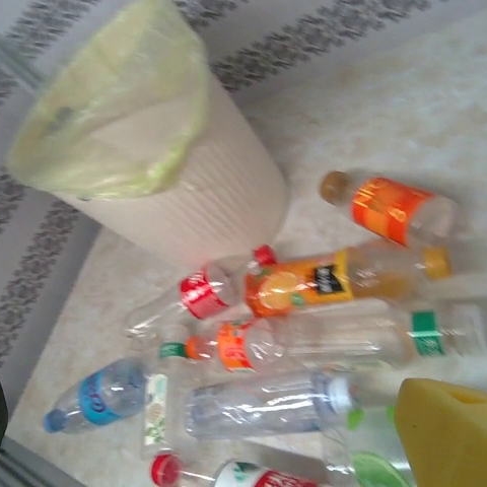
Operator: Considering only the image, should the orange NFC bottle @ (408, 215) be slid left or right to align with the gripper?
1: right 2: left
Robot: 2
Operator: Based on the image, should the gripper go left or right to retreat from the orange juice bottle @ (381, 269)?
1: left 2: right
Robot: 1
